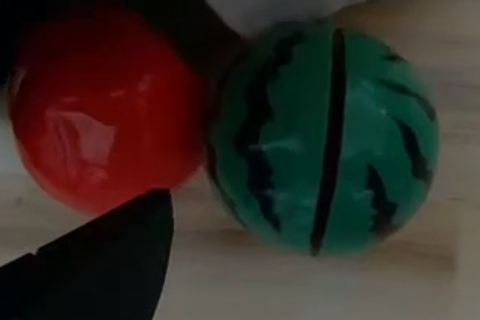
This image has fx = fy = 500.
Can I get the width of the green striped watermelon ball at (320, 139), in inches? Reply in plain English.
The real-world width of the green striped watermelon ball at (320, 139) is close to 2.1 inches.

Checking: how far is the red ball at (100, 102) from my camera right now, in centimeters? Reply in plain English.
The red ball at (100, 102) has a depth from the camera of 11.4 centimeters.

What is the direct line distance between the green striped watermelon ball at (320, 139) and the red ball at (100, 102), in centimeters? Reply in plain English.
Measured point to point, the green striped watermelon ball at (320, 139) and the red ball at (100, 102) are 5.2 centimeters apart.

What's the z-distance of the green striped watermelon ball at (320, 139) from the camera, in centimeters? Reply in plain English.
The green striped watermelon ball at (320, 139) appears at a camera distance of 10.5 centimeters.

